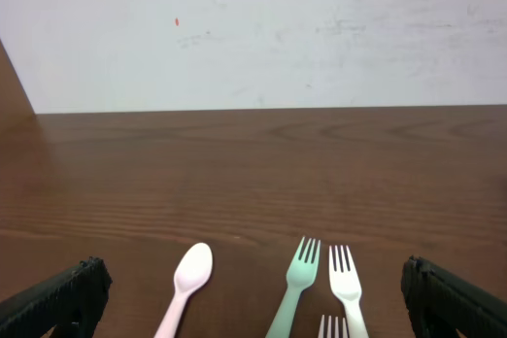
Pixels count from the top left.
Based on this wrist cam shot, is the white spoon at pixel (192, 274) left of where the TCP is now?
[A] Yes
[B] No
A
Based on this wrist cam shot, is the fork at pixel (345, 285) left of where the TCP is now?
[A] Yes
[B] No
B
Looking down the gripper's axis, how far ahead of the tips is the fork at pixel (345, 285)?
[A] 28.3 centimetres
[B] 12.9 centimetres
B
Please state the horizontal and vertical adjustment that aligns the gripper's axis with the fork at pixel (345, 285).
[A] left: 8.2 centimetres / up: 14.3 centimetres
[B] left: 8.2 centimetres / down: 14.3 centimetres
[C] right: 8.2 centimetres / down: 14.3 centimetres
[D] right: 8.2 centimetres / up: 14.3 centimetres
C
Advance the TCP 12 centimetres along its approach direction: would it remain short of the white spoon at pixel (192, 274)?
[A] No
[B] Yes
B
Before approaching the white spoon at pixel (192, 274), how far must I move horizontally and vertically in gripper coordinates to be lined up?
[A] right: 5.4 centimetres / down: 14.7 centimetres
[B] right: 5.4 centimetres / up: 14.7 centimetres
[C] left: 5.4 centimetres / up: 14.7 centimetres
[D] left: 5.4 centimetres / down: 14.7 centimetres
D
